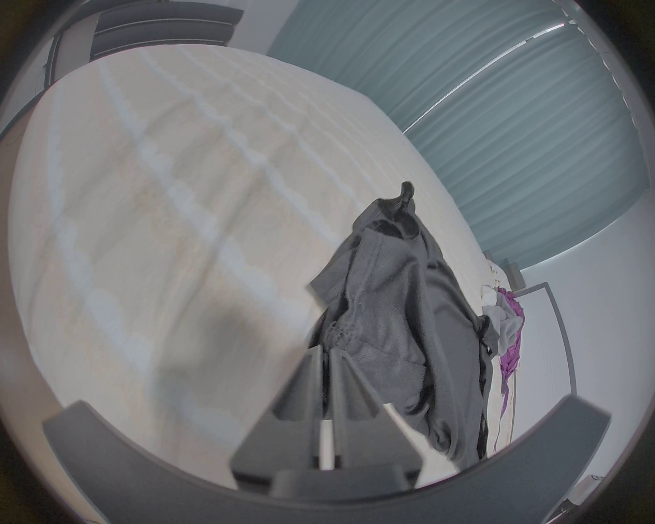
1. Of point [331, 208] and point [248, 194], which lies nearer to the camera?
Point [248, 194].
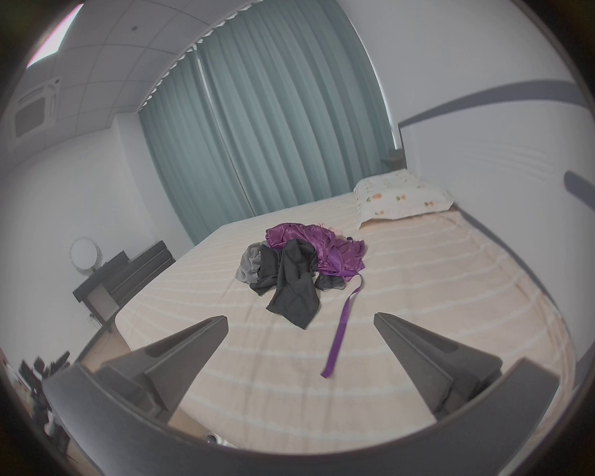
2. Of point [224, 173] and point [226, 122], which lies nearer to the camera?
Point [226, 122].
